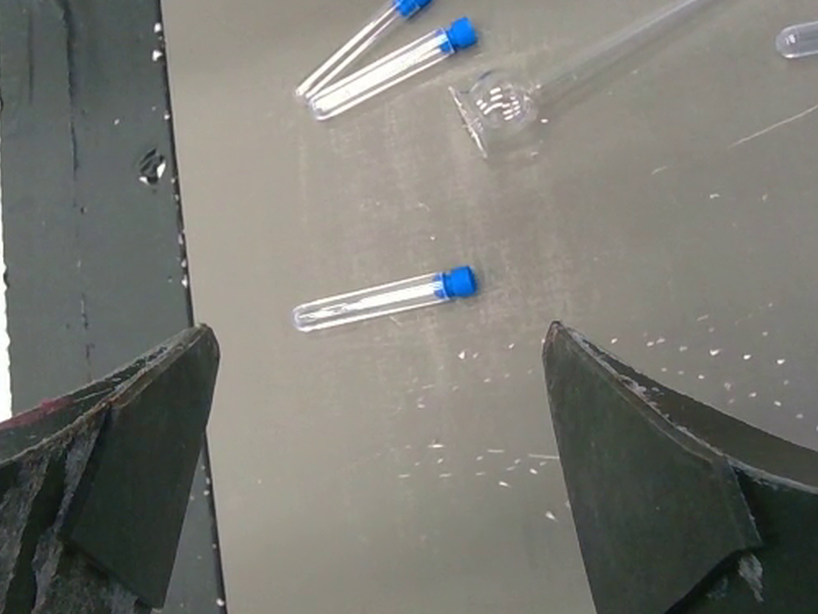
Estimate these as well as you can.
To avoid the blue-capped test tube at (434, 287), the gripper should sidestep left.
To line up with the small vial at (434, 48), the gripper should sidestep right.
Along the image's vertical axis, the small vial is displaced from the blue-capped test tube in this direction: up.
